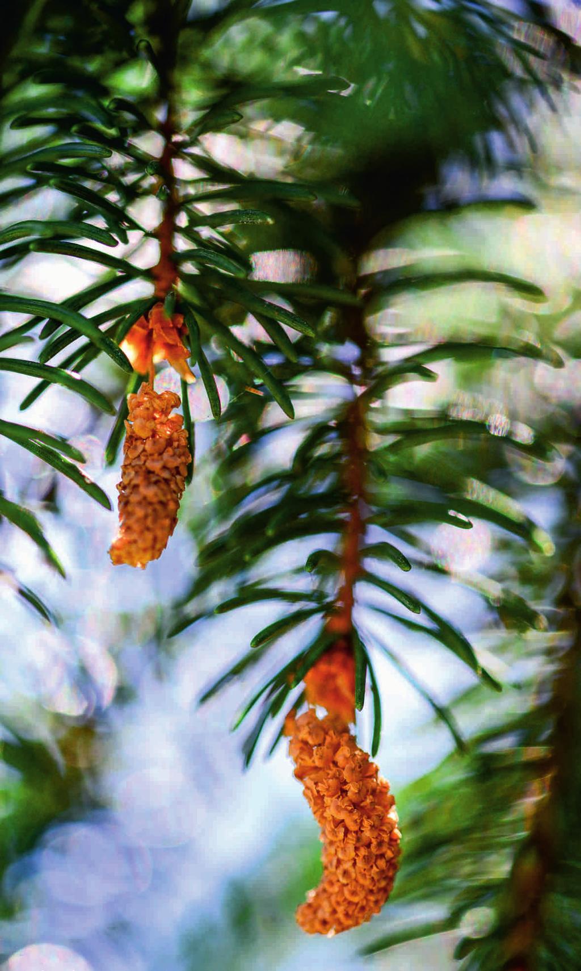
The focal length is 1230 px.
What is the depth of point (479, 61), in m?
0.152
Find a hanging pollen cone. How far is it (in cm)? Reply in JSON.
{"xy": [342, 800], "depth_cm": 13.7}
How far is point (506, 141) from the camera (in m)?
0.158
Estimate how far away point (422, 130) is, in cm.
15.0
